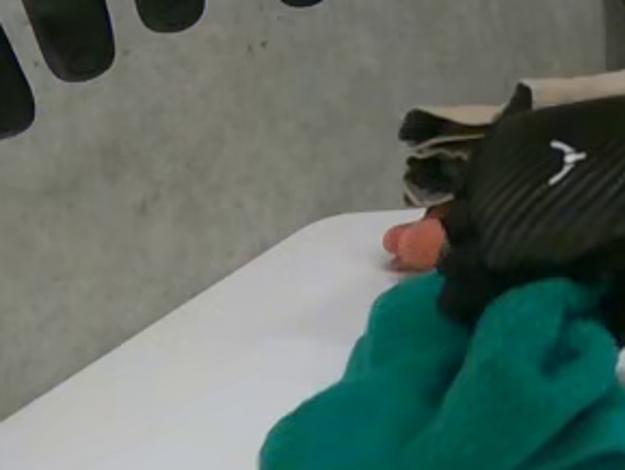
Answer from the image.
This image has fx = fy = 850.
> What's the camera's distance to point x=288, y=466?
17.0 in
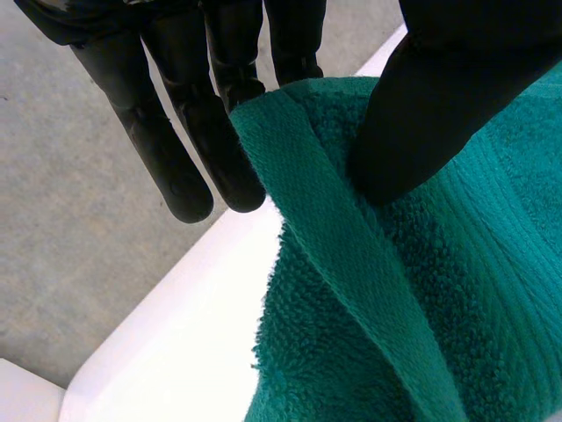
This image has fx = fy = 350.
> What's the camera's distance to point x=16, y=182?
21.2 in
